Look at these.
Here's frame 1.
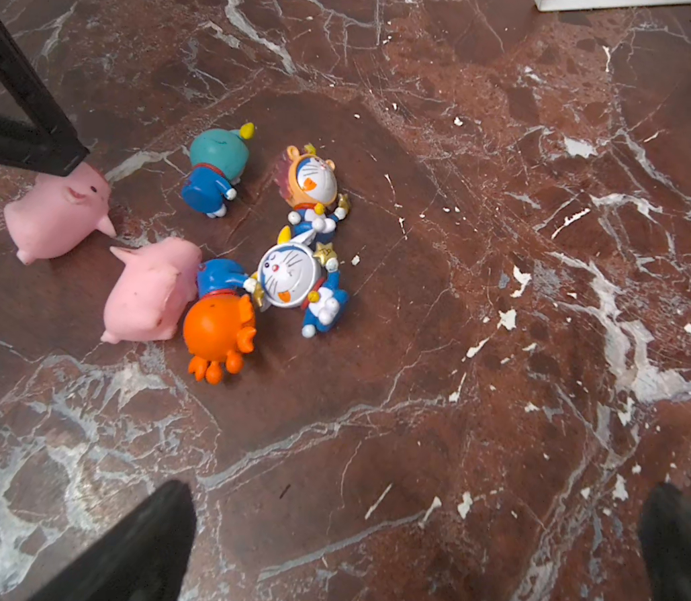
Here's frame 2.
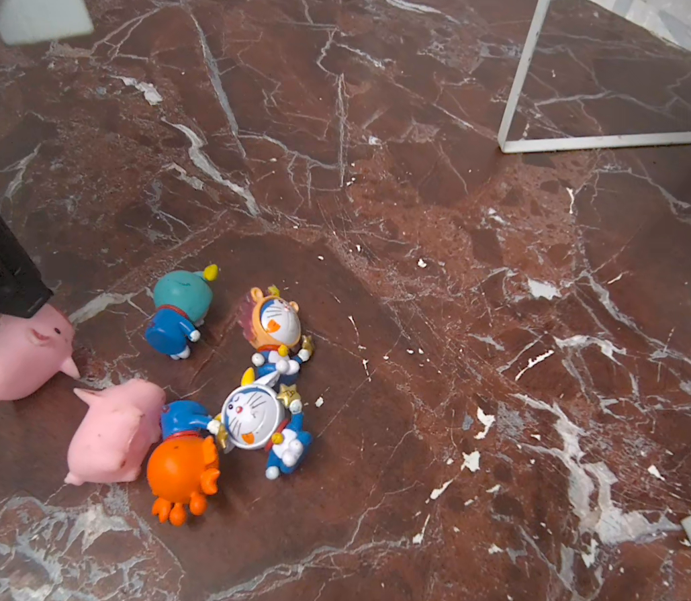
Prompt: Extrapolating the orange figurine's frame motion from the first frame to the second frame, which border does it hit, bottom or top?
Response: Bottom.

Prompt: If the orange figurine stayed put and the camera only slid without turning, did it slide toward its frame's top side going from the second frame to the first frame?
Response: No.

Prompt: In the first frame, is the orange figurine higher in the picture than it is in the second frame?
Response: Yes.

